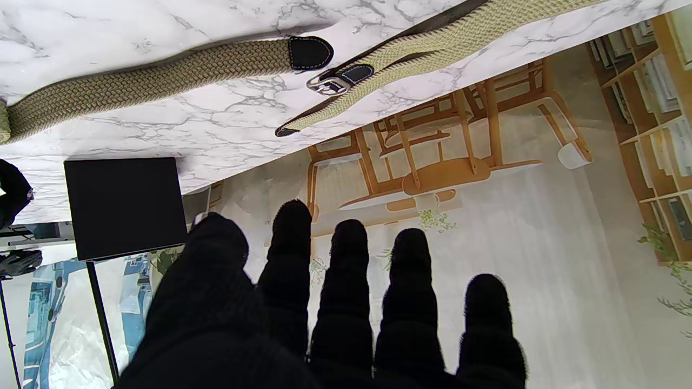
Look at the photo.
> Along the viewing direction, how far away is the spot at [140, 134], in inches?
Approximately 15.2 in.
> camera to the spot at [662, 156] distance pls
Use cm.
Approximately 52.0 cm.
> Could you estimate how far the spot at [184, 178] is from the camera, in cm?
Approximately 64.5 cm.
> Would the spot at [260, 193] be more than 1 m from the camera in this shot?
No.
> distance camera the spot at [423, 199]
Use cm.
Approximately 64.5 cm.
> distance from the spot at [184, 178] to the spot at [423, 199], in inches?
Approximately 20.6 in.
